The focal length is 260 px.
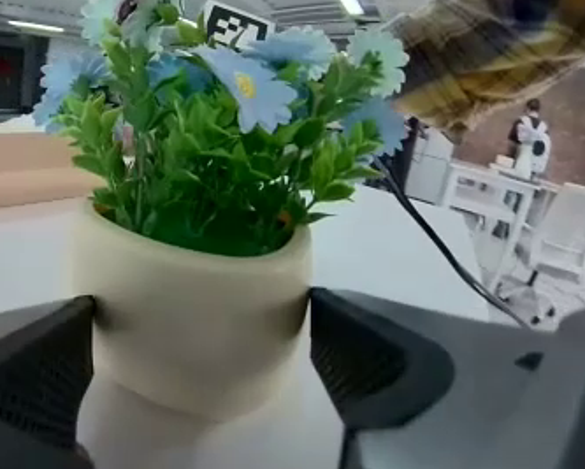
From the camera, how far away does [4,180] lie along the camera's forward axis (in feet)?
0.526

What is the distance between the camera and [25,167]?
17.5 centimetres

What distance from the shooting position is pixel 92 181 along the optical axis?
251 millimetres

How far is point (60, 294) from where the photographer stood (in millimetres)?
129

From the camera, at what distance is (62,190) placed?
222mm

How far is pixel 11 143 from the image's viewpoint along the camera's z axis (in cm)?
15.2

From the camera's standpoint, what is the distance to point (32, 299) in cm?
11.5

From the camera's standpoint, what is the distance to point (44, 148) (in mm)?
186

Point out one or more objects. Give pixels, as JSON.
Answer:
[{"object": "cream flower pot", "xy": [199, 297]}]

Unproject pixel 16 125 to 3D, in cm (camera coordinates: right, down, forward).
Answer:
(-31.6, -11.5, 18.1)
